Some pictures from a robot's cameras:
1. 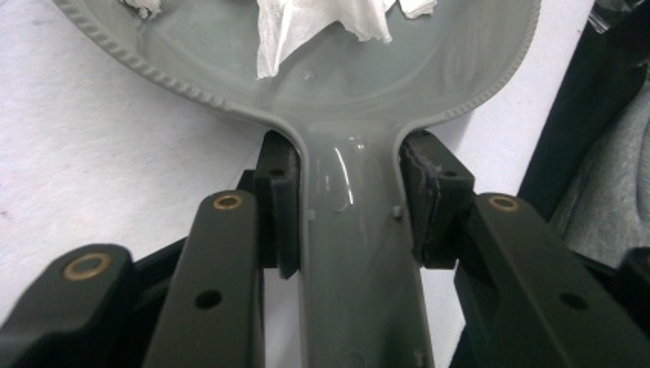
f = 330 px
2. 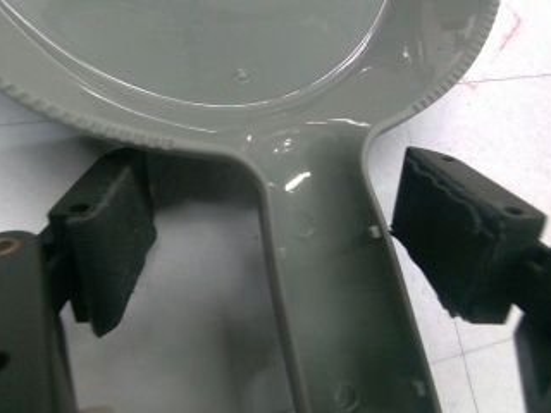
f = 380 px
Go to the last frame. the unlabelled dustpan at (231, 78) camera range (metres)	0.106
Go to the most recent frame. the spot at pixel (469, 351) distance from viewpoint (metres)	0.125
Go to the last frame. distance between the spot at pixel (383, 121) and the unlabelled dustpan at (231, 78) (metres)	0.044
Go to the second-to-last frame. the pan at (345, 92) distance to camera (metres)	0.122
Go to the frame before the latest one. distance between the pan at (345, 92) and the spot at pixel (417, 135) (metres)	0.035
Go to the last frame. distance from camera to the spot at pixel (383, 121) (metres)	0.102
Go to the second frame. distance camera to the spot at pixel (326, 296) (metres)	0.085
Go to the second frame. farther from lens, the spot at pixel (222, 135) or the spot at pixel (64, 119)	spot at pixel (222, 135)
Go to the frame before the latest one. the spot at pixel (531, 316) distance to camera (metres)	0.051
